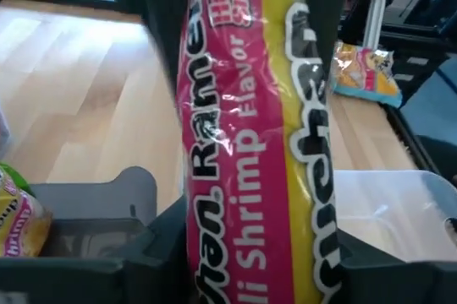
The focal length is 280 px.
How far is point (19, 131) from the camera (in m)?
0.34
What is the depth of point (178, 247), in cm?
6.5
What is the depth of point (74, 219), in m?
0.28
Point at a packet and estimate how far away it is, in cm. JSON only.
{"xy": [263, 248], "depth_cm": 5.7}
